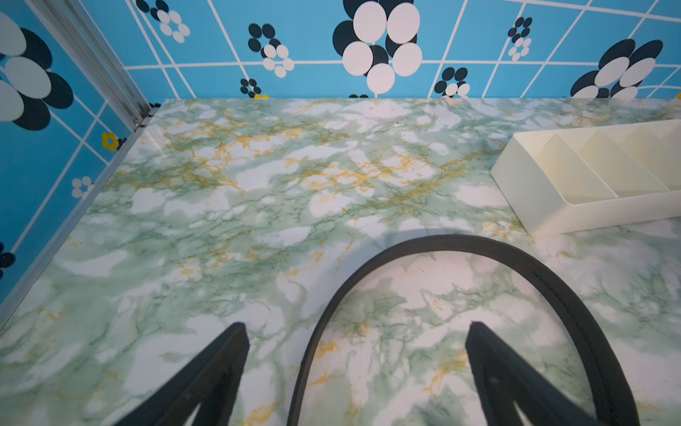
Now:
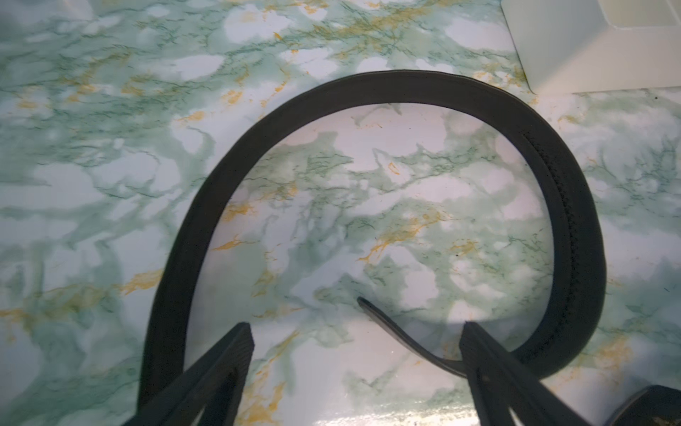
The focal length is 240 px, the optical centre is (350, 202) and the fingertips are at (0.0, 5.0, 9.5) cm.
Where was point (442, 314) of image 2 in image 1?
out of view
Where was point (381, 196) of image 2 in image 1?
[432, 329]
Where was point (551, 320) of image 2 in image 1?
out of view
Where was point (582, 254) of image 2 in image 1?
[610, 379]
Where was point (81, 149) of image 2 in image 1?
[218, 303]
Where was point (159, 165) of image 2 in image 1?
[269, 312]
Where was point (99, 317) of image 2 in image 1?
out of view
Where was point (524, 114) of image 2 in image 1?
[527, 259]
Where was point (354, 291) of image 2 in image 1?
[424, 422]
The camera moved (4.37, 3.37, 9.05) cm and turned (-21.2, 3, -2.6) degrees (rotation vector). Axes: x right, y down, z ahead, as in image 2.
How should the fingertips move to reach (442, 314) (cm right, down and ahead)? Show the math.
Match in image 1: out of view, so can't triangulate
Depth by eye ≈ 17.5 cm
Right of the camera ≈ 6.7 cm
Down from the camera ≈ 7.7 cm
Offset = (right, down, depth) − fingertips = (6.7, 7.7, 17.5) − (0.0, 5.0, 9.5) = (6.7, 2.7, 8.0) cm
Between the fingers? no
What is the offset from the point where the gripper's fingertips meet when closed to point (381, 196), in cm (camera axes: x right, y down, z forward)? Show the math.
Match in image 1: (432, 329)
Lens distortion: small, but non-square pixels can throw off triangulation
Depth by eye ≈ 19.3 cm
Right of the camera = (x − centre x) × depth / focal length = (381 − 350) × 19.3 / 240 = 2.5 cm
Down from the camera = (y − centre y) × depth / focal length = (196 − 202) × 19.3 / 240 = -0.5 cm
Offset = (right, down, depth) − fingertips = (2.5, -0.5, 19.3) − (0.0, 5.0, 9.5) = (2.5, -5.5, 9.8) cm
Between the fingers? no
